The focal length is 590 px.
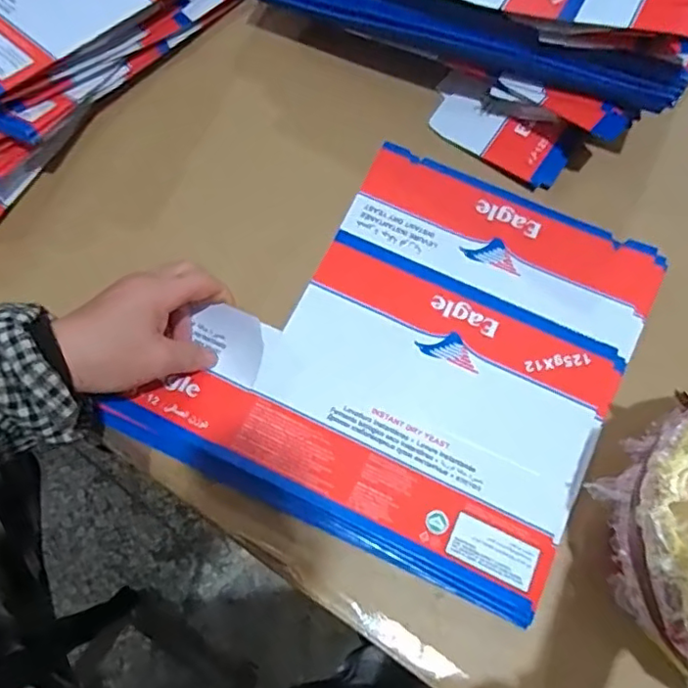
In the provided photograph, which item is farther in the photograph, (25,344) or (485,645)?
(485,645)

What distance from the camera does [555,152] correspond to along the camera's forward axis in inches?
19.26

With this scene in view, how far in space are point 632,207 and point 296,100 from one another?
11.75 inches

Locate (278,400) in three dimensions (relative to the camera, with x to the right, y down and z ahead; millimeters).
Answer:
(-47, 41, 427)

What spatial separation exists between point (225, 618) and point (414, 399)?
0.836 m

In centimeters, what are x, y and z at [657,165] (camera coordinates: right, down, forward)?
(26.2, -14.9, 49.8)

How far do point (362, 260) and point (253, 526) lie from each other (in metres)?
0.217

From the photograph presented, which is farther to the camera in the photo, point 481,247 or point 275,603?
point 275,603

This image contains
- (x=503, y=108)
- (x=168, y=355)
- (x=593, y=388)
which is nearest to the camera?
(x=168, y=355)

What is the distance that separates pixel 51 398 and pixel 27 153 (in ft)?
0.794

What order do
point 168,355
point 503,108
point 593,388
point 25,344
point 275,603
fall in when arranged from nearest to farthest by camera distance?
1. point 25,344
2. point 168,355
3. point 593,388
4. point 503,108
5. point 275,603

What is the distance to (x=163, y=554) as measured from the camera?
1112mm

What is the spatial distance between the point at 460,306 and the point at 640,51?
217mm

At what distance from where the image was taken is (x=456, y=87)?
0.516m

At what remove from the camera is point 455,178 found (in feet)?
1.606

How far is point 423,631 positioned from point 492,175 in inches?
13.83

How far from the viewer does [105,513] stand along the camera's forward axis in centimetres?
113.6

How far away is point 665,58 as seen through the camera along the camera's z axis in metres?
0.420

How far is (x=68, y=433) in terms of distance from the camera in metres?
0.356

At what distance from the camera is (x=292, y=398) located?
42.9 cm

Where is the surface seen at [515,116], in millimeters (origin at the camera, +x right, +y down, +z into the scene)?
(143, -189, 496)

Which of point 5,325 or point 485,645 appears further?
point 485,645

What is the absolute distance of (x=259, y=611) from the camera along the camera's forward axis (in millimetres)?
1084
